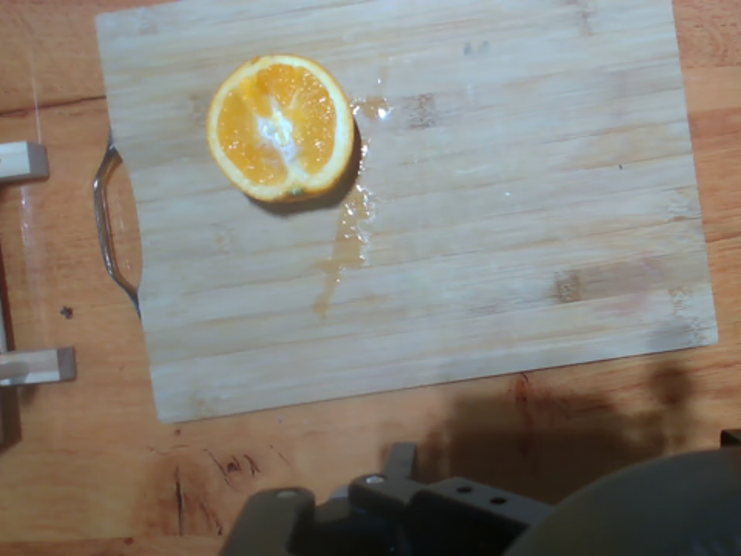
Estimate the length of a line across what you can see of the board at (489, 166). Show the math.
True size ≈ 32.4 cm
Opposite edges: (140, 217), (689, 137)
Apparent size = √((689 − 140)² + (217 − 137)²) = 555 px
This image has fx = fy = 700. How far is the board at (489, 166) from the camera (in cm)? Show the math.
Distance from the camera = focal length × true size ÷ apparent size = 700 × 32.4 ÷ 555 = 40.9 cm
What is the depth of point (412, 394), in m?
0.421
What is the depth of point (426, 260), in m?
0.409
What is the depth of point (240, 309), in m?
0.411
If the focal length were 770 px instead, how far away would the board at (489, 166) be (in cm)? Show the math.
Distance from the camera = focal length × true size ÷ apparent size = 770 × 32.4 ÷ 555 = 45.0 cm
